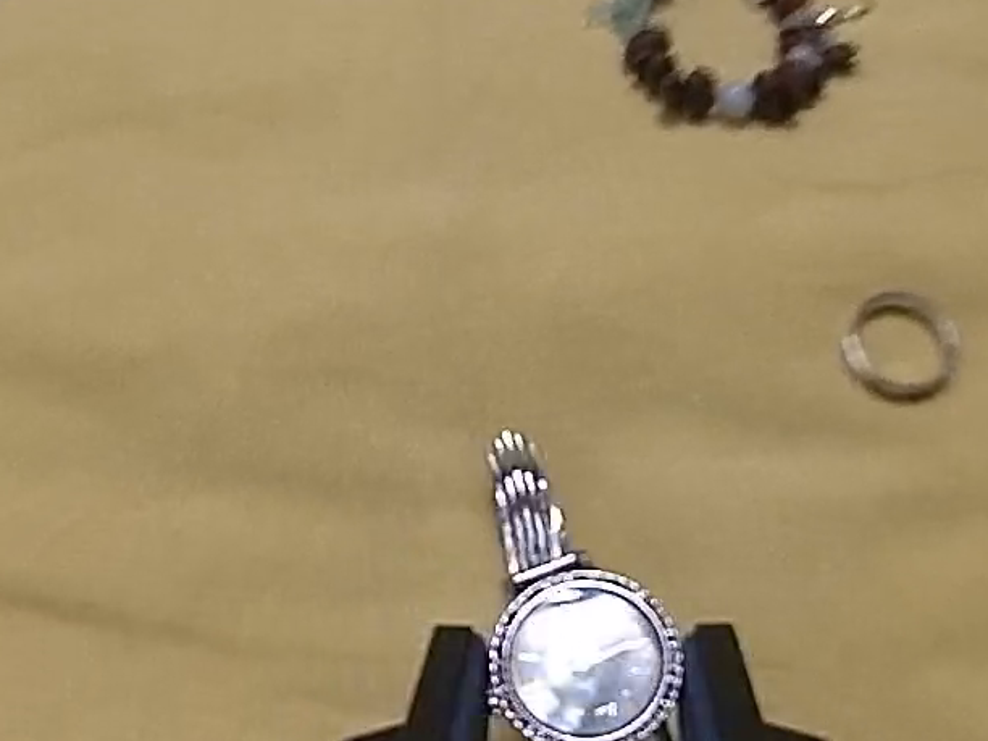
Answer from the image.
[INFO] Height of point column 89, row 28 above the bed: 0.0 cm
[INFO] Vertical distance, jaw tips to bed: 1.6 cm
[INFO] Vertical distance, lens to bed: 14.6 cm
